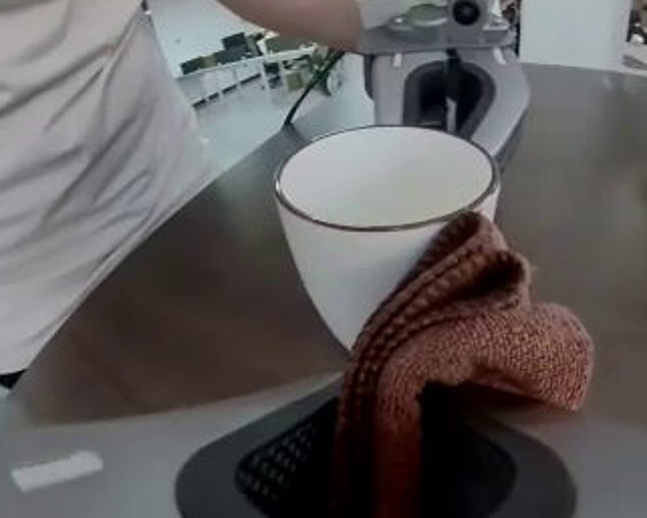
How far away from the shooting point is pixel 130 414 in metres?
0.173

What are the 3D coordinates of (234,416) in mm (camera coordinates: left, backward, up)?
(23, -75, -40)

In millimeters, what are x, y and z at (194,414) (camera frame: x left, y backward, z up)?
(33, -74, -39)

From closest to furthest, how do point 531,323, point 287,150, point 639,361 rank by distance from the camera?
point 531,323 → point 639,361 → point 287,150

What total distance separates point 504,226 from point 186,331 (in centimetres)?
23.7

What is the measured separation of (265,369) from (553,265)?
0.619 ft

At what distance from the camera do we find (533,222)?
0.189 m

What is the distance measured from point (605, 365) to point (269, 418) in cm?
15.9

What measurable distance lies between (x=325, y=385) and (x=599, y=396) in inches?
5.19

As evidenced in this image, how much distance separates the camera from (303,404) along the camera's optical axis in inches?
3.26

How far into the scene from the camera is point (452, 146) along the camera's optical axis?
11.1cm

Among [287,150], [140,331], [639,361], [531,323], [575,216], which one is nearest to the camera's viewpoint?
[531,323]

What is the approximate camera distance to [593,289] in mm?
139

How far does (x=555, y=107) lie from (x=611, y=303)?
332 mm

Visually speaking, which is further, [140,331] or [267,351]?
[140,331]

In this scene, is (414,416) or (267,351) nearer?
(414,416)

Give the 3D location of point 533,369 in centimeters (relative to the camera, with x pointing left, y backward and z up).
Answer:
(-5.5, -6.8, -3.2)

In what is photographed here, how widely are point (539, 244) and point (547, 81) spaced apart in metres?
0.432

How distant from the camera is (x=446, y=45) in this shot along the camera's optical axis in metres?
0.155

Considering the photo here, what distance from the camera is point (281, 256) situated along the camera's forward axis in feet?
0.769

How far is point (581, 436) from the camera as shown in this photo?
48 millimetres

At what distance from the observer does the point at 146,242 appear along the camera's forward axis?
0.994 ft

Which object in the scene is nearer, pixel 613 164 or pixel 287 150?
pixel 613 164
